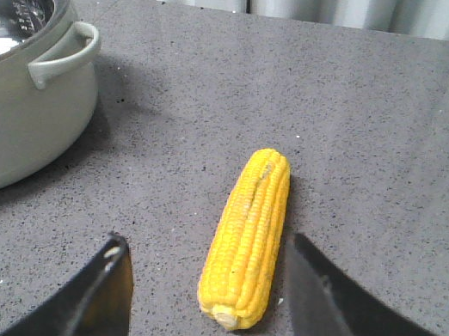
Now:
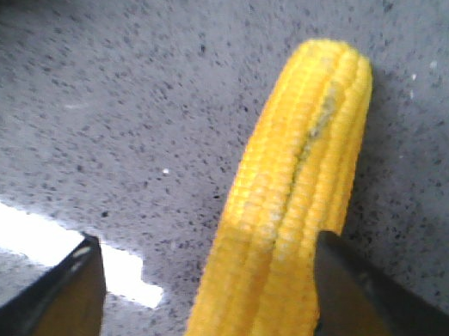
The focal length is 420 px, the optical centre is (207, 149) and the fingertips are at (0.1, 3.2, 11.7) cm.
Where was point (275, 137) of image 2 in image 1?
[244, 180]
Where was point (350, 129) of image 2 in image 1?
[279, 179]
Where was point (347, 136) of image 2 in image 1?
[278, 181]
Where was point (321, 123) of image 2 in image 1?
[265, 173]
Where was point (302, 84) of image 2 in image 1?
[255, 162]
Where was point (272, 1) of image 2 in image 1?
[239, 149]
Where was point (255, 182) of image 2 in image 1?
[235, 198]
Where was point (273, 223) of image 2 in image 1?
[245, 213]
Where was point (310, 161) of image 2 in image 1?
[261, 187]
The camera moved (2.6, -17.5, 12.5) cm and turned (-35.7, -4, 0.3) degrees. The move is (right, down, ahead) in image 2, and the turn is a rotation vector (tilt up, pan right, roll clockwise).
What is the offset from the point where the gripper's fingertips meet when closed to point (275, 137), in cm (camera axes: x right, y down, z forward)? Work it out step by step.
Same point in image 1: (244, 180)
Lens distortion: small
Corrected for the turn = (244, 180) rotated by (35.7, 4, -0.3) degrees = (283, -110)
Shift in y = -110 − 137 = -247 px
Pixels from centre = -110 − 149 = -259 px
Depth = (focal length × move down − pixels from centre × move ahead) ÷ shift = (420 × (-17.5) − (-259) × 12.5) ÷ (-247) = (-7350 − (-3237.5)) ÷ (-247) = -4112.5 ÷ (-247) = 16.6 cm
Right of the camera = (x − centre x) × depth ÷ focal length = (275 − 207) × 16.6 ÷ 420 = 2.7 cm
Down from the camera = (y − centre y) × depth ÷ focal length = (137 − 149) × 16.6 ÷ 420 = -0.5 cm
Offset = (right, down, depth) − fingertips = (2.7, -0.5, 16.6) − (0.1, 3.2, 11.7) = (2.6, -3.7, 4.9) cm
Between the fingers? no
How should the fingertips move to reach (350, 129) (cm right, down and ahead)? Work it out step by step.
Same point in image 1: (279, 179)
Lens distortion: small
Corrected for the turn = (279, 179) rotated by (35.7, 4, -0.3) degrees = (325, -112)
Shift in y = -112 − 129 = -241 px
Pixels from centre = -112 − 149 = -261 px
Depth = (focal length × move down − pixels from centre × move ahead) ÷ shift = (420 × (-17.5) − (-261) × 12.5) ÷ (-241) = (-7350 − (-3262.5)) ÷ (-241) = -4087.5 ÷ (-241) = 17.0 cm
Right of the camera = (x − centre x) × depth ÷ focal length = (350 − 207) × 17.0 ÷ 420 = 5.8 cm
Down from the camera = (y − centre y) × depth ÷ focal length = (129 − 149) × 17.0 ÷ 420 = -0.8 cm
Offset = (right, down, depth) − fingertips = (5.8, -0.8, 17.0) − (0.1, 3.2, 11.7) = (5.7, -4.0, 5.3) cm
Between the fingers? no
